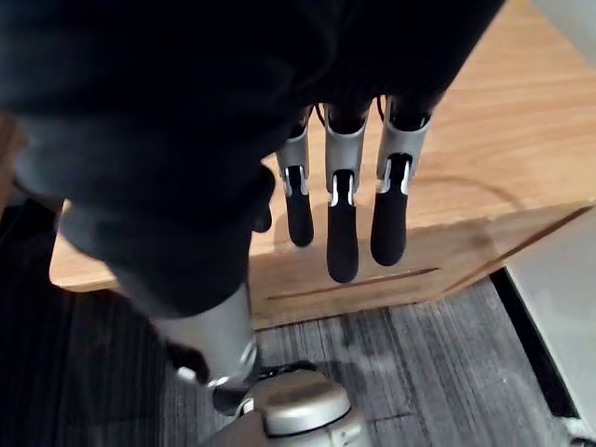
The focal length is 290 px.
Which object, the spot at pixel <376, 249> or the spot at pixel <308, 99>, has more distance to the camera? The spot at pixel <376, 249>.
What's the camera's distance to the spot at pixel <62, 413>? Report lengths in cm. 60.7 centimeters.
From the camera, how far is the spot at pixel <47, 122>? Report lengths in cm. 5.0 centimeters.
Hey, which is nearer the camera, the spot at pixel <382, 423> or the spot at pixel <83, 217>? The spot at pixel <83, 217>.
